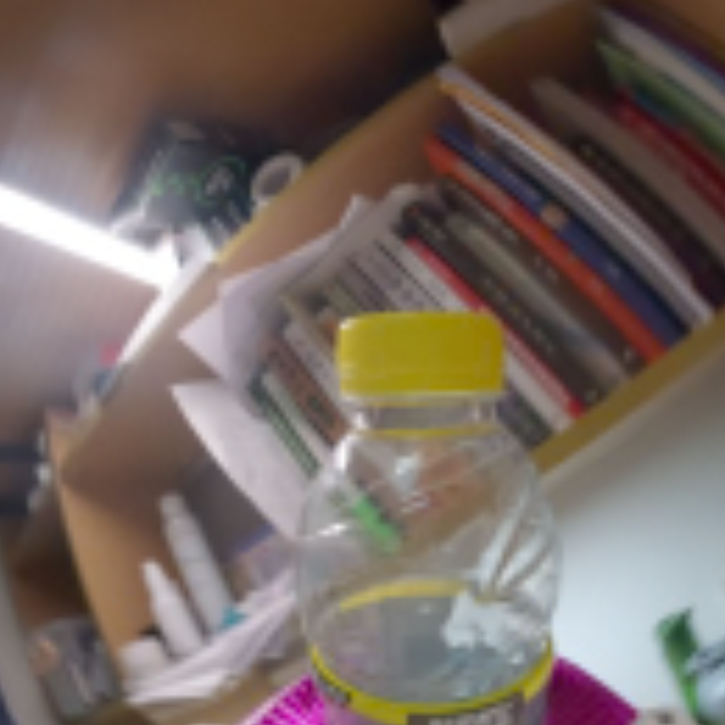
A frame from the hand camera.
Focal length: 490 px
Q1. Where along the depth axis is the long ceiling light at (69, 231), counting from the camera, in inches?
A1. It's 19.7 in away.

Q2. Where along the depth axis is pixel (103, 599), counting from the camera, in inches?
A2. It's 22.4 in away.

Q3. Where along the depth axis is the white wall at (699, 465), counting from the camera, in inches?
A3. It's 22.2 in away.

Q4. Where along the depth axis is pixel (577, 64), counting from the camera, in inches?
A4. It's 17.3 in away.

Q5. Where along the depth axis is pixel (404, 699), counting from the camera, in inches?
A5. It's 2.8 in away.

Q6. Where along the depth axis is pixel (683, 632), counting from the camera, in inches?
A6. It's 14.5 in away.

